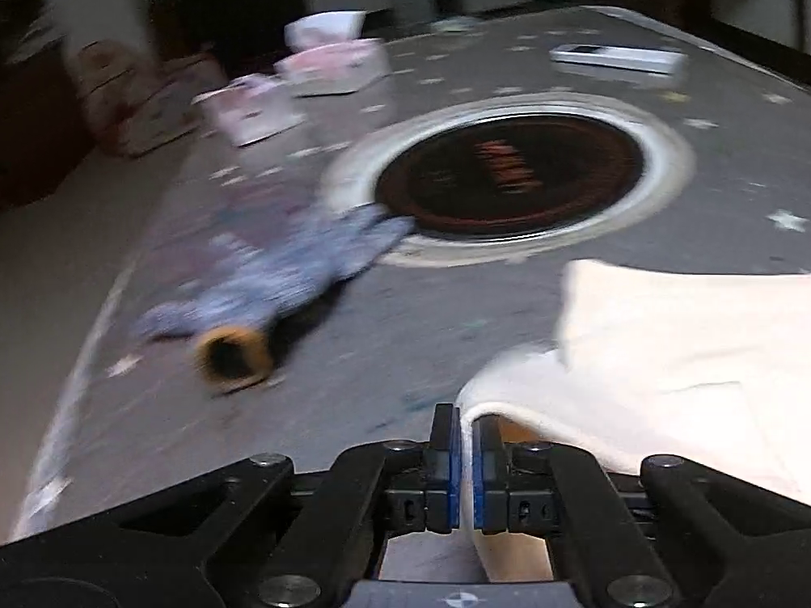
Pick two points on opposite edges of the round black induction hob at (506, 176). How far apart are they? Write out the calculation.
Physical size ≈ 22.5 cm
Endpoints: (375, 197), (643, 156)
Size in pixels = √((643 - 375)² + (197 - 156)²) = 271 px
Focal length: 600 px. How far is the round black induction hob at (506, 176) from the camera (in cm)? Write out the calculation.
Distance from the camera = focal length · physical size / size in pixels = 600 · 22.5 / 271 = 49.8 cm
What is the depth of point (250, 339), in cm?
29.0
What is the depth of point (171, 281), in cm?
43.8
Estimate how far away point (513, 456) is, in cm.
11.3
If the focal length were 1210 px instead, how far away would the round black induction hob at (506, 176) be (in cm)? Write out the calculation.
Distance from the camera = focal length · physical size / size in pixels = 1210 · 22.5 / 271 = 100.5 cm
